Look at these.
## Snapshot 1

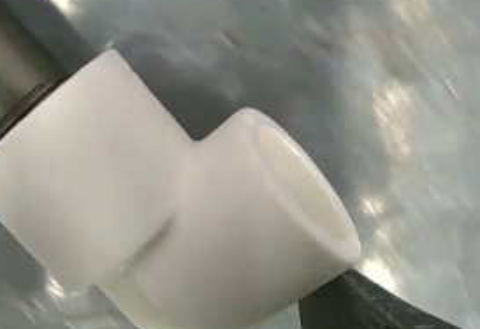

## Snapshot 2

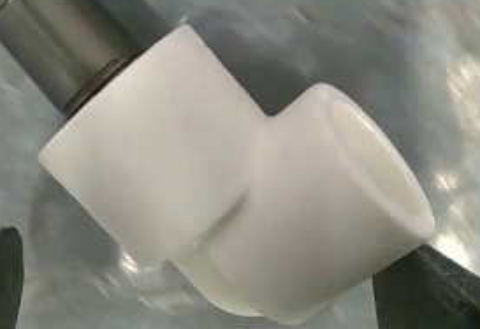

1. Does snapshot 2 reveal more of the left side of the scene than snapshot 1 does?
Yes
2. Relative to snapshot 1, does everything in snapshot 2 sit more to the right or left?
Right
